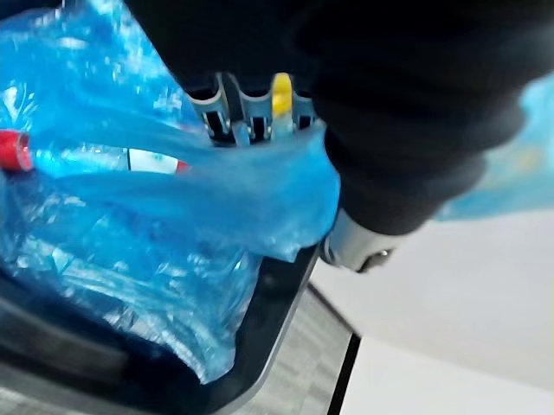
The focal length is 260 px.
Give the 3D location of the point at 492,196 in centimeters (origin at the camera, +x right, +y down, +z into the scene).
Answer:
(23.3, -2.0, 29.4)

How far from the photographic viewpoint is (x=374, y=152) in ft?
0.21

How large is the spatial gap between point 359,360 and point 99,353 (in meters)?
1.00

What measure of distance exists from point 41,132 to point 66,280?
0.10 metres

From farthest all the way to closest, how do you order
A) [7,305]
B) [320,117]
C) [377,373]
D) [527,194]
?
1. [377,373]
2. [527,194]
3. [7,305]
4. [320,117]

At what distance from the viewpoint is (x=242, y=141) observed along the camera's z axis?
135mm

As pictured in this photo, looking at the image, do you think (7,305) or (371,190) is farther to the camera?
(7,305)

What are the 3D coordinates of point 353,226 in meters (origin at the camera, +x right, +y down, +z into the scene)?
(0.025, 0.004, 0.097)

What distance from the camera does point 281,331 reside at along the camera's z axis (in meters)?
0.20

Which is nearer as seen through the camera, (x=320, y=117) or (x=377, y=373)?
(x=320, y=117)

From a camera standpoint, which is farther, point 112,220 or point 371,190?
point 112,220

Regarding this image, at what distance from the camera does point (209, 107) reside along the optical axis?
0.381 ft

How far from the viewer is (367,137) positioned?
2.36 inches

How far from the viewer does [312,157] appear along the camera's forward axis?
5.20 inches

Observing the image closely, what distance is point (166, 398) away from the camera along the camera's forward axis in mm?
189

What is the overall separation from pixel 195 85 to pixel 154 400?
0.21 metres

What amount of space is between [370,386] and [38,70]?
3.679 feet

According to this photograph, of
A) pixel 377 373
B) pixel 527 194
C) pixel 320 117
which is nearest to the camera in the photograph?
pixel 320 117

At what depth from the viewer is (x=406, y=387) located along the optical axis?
0.86 metres

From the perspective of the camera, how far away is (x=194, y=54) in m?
0.06

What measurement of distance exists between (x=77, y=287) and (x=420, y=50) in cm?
22.3

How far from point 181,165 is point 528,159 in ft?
1.00

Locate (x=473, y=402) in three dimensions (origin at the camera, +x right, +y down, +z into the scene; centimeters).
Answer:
(55.0, 55.0, 76.0)
